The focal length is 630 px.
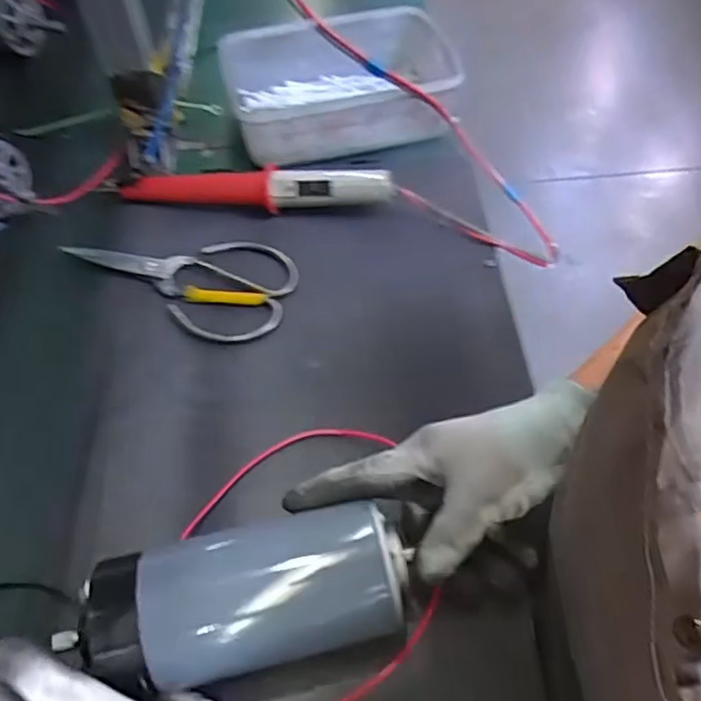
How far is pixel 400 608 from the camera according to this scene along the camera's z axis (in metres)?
0.336

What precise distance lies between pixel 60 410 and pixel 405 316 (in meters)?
0.272

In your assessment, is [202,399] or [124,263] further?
[124,263]

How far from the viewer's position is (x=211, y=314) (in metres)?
0.523

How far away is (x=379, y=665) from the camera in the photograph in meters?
0.359

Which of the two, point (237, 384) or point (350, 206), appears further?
point (350, 206)

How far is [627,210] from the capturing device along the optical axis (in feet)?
5.866

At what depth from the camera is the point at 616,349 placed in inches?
14.07

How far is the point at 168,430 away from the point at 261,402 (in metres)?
0.069

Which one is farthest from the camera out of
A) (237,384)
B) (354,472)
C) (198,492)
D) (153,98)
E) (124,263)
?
(153,98)

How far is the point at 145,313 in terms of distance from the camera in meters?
0.524

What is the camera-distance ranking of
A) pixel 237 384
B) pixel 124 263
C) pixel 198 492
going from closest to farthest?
pixel 198 492 → pixel 237 384 → pixel 124 263

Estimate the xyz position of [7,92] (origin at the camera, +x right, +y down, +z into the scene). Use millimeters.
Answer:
(-502, -377, 916)

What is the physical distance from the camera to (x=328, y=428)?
1.463 feet

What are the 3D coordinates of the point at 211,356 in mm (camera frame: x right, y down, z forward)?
(-110, 5, 496)

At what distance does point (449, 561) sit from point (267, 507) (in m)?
0.139

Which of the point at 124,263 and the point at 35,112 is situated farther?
the point at 35,112

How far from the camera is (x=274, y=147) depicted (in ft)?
2.043

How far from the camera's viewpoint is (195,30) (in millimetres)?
876

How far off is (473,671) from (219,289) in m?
0.346

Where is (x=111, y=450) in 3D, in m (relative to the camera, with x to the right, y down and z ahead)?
(-0.168, 0.070, 0.439)

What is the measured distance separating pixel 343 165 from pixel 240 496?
15.17 inches

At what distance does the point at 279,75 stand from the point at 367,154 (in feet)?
0.536
